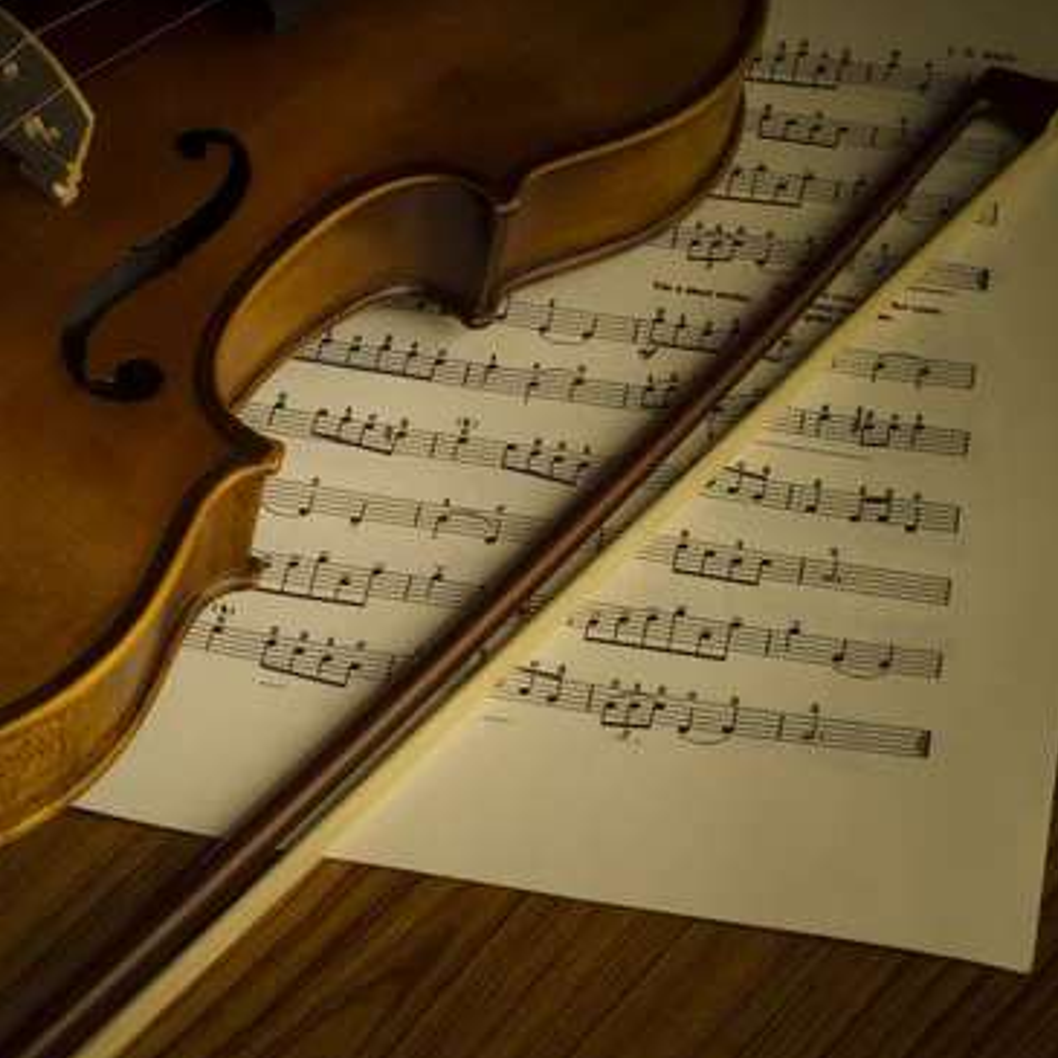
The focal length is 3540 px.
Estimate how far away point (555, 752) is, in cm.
59.6
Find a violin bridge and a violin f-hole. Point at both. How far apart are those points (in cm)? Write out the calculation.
Violin bridge: pixel (4, 85), depth ≈ 57.3 cm
Violin f-hole: pixel (149, 268), depth ≈ 57.7 cm
Difference across the image ≈ 3.7 cm
Depth difference = 57.7 − 57.3 = 0.4 cm
Straight-line distance = √(difference across the image² + depth difference²) = √(3.7² + 0.4²) = 3.7 cm
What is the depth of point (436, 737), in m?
0.587
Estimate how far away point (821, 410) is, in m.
0.636
